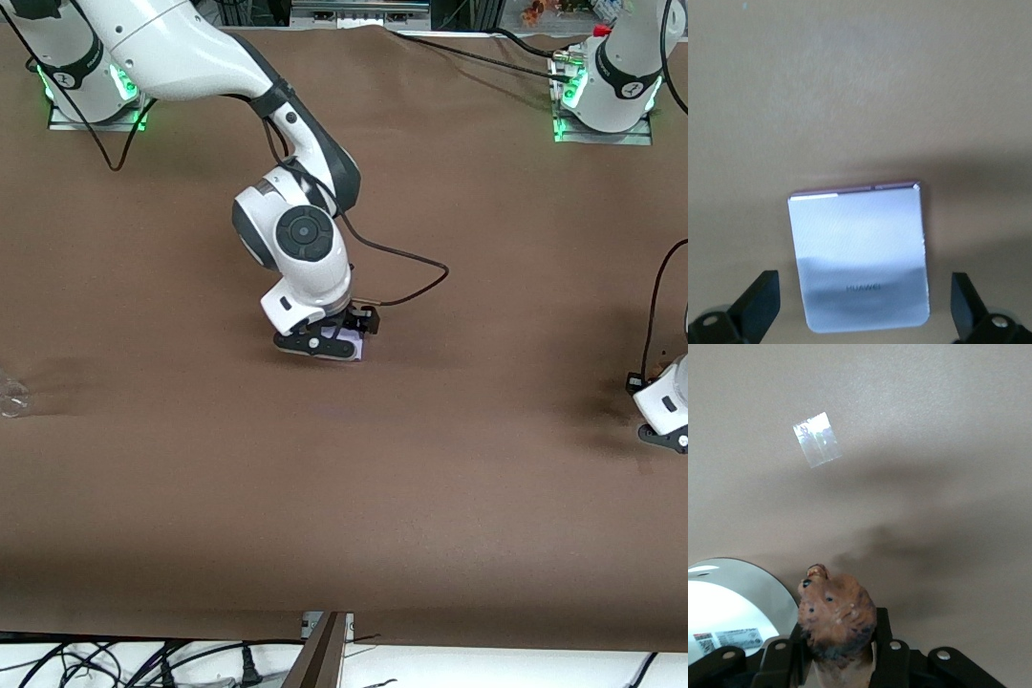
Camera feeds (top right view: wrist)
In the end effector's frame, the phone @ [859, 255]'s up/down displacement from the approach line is 13 mm up.
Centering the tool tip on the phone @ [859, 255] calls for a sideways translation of 5 mm to the left.
